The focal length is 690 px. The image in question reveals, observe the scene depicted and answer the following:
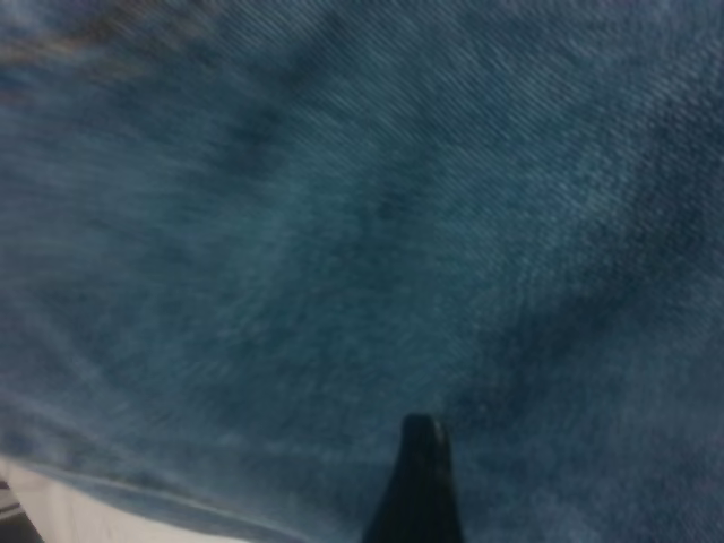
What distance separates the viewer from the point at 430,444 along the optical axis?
0.366ft

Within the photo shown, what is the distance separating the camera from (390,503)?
0.094 meters

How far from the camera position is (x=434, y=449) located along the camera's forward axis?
110mm

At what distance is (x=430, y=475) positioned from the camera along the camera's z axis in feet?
0.332
